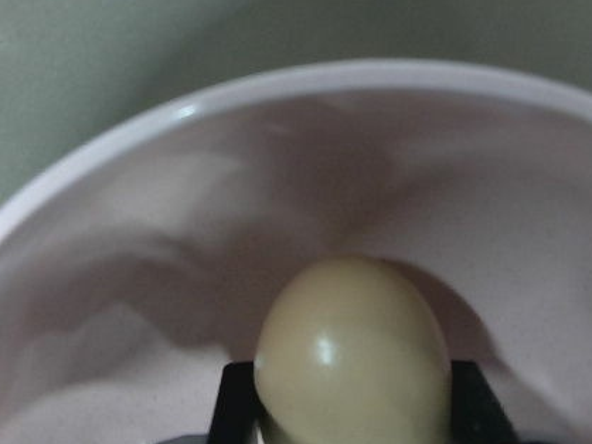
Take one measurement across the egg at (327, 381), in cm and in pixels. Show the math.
Physical size ≈ 4.0 cm
Edge pixels: (255, 381), (449, 381)
Size in the image = 449 - 255 = 194 px
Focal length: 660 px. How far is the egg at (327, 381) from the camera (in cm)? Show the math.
Distance = focal length × physical size / size in the image = 660 × 4.0 / 194 = 13.6 cm
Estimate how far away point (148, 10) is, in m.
0.15
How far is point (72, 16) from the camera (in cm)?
14.7
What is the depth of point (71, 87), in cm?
15.1
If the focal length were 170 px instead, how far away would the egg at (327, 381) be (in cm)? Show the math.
Distance = focal length × physical size / size in the image = 170 × 4.0 / 194 = 3.5 cm
